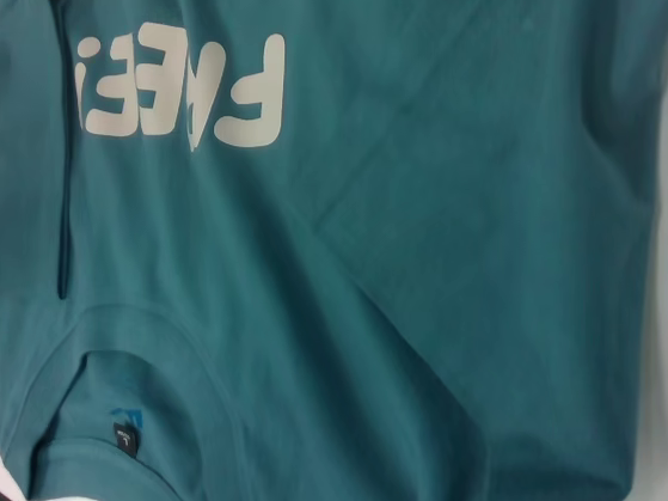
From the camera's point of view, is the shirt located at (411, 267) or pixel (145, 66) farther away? pixel (145, 66)
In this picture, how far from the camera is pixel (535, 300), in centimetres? 21.7 centimetres
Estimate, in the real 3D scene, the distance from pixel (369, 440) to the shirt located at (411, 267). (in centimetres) 6.2 centimetres
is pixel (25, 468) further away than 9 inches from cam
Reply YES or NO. YES
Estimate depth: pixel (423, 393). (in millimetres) 240 millimetres
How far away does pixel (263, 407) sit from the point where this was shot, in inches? 11.2 inches
